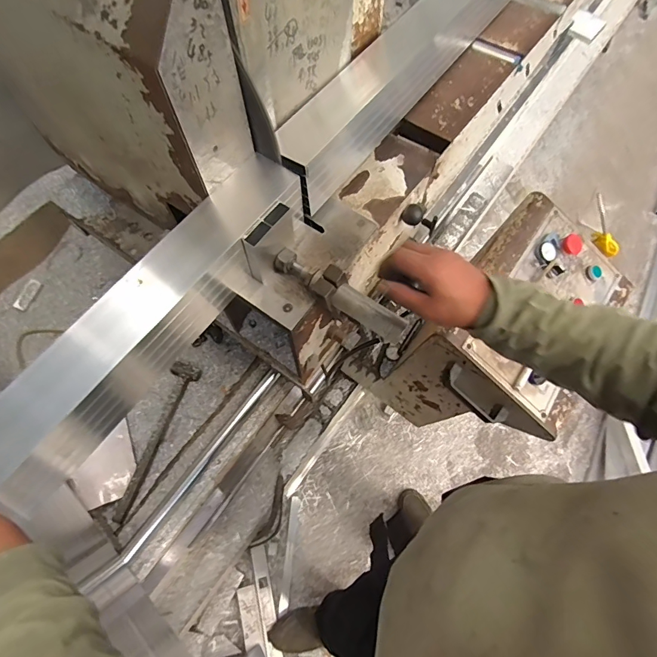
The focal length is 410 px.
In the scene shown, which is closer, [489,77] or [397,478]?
[489,77]

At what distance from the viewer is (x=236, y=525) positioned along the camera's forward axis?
110.3 centimetres

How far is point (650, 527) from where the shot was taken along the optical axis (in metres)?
0.227

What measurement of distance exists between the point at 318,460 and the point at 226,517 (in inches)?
14.59

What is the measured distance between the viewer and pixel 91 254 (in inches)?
62.14

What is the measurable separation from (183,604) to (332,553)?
0.446m

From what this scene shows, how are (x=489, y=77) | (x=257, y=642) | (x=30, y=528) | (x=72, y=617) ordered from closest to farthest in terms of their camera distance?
(x=72, y=617) → (x=30, y=528) → (x=489, y=77) → (x=257, y=642)

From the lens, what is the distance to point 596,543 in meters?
0.241

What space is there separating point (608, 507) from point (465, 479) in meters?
1.170

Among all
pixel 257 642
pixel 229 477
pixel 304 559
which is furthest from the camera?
pixel 304 559

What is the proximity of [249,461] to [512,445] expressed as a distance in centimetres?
92.1

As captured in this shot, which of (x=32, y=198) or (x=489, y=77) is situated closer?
(x=489, y=77)

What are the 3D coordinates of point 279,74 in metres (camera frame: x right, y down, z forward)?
(-0.065, -0.339, 0.544)

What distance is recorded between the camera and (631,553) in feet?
0.720

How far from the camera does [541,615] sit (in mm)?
229

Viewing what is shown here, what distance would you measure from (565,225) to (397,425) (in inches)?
33.36

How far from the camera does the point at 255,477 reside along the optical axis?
115.9cm

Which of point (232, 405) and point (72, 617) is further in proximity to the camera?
point (232, 405)

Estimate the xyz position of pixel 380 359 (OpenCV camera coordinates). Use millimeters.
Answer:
(130, 79, 1024)

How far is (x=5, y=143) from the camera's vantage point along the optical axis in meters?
1.334

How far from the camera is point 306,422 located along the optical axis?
3.887 ft

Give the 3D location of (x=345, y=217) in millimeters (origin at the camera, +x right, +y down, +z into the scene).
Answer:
(28, -182, 668)

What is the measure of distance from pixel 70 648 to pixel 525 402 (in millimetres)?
660
